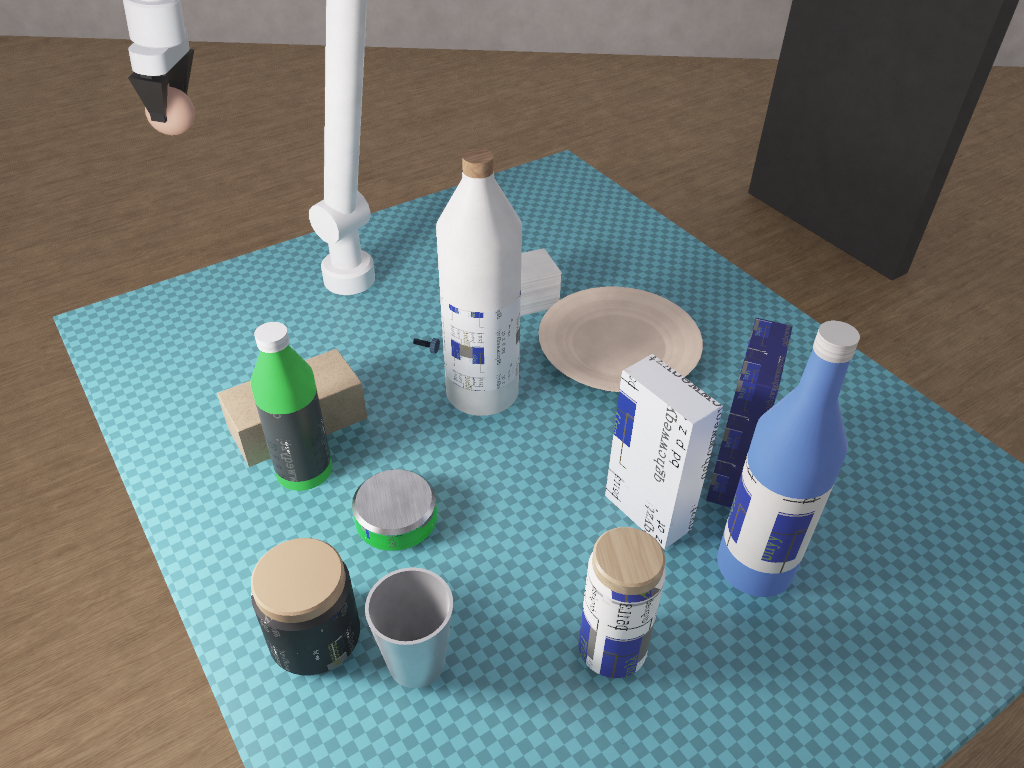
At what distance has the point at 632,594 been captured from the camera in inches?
25.88

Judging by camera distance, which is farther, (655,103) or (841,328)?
(655,103)

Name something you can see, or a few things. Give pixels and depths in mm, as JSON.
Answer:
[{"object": "cup", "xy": [411, 618], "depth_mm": 758}, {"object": "bottle", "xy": [789, 472], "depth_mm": 693}]

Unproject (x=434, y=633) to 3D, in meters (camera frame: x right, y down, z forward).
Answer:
(-0.062, 0.201, 0.677)

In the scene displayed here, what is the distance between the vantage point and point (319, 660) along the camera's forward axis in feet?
2.398

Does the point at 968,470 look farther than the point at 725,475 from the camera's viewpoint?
Yes

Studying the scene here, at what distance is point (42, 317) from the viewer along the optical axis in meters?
2.135

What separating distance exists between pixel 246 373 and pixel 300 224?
152.0cm

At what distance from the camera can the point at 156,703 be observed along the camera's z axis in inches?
55.24

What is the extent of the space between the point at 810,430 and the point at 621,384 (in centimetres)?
18.1

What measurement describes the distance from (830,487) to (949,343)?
161.9 centimetres

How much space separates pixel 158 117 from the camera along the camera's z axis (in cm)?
117.5

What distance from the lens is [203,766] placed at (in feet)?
4.361

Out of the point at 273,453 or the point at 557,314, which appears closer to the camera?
the point at 273,453

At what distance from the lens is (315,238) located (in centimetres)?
125.2

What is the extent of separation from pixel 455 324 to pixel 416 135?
212.7 cm

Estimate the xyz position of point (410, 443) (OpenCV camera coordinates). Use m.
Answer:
(-0.115, 0.068, 0.954)

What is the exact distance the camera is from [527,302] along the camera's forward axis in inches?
43.77
